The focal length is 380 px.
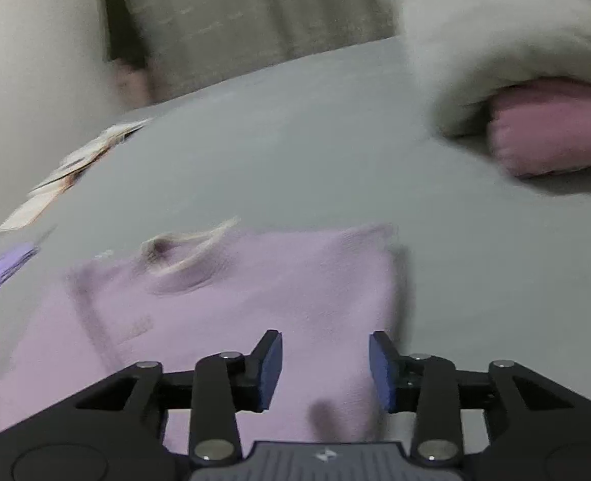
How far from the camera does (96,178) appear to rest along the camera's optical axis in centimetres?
93.1

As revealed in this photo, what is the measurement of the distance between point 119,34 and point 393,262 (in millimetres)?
2642

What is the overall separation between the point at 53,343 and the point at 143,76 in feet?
8.01

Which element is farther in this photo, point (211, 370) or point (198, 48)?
point (198, 48)

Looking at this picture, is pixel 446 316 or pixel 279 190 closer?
pixel 446 316

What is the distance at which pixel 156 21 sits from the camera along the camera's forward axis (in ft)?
7.25

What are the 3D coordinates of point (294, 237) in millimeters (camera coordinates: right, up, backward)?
(-1, 2, -309)

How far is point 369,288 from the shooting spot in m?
0.24

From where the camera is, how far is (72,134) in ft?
6.57

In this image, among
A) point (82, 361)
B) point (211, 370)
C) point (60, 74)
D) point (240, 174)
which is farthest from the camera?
point (60, 74)

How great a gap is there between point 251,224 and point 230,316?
155 millimetres

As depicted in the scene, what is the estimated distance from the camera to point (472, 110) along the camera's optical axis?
353 mm

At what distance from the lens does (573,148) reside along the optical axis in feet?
0.82

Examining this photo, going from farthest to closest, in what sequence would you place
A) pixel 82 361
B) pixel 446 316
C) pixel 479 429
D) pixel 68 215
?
pixel 68 215
pixel 82 361
pixel 446 316
pixel 479 429

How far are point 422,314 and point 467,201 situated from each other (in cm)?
13.5

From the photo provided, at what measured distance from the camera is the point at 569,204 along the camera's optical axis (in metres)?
0.26

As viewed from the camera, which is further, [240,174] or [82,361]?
[240,174]

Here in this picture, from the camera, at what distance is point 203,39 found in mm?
2243

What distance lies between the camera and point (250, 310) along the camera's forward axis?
26.6 cm

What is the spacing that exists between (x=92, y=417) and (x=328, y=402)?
0.468 feet

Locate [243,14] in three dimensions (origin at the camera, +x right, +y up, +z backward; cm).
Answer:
(-35.8, 141.5, -207.5)

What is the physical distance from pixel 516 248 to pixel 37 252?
2.657 feet

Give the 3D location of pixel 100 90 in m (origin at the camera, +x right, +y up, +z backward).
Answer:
(-1.325, 0.999, -2.173)
